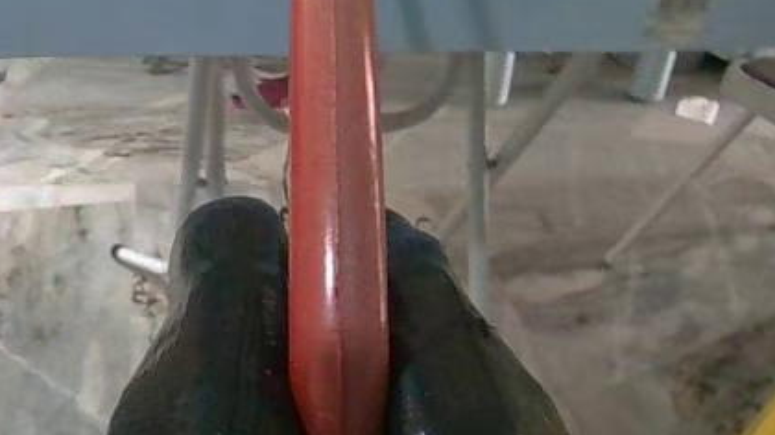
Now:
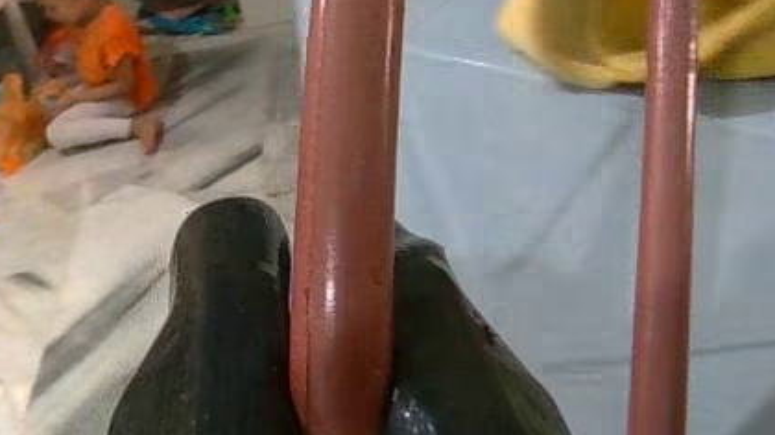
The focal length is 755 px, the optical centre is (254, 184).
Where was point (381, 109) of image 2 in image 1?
moved
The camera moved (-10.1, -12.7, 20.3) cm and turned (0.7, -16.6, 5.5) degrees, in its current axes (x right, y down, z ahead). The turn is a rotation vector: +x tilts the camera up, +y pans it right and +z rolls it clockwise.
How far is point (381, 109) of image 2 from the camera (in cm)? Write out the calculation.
In image 1: it moved, so can't triangulate
Depth by eye ~ 6.6 cm
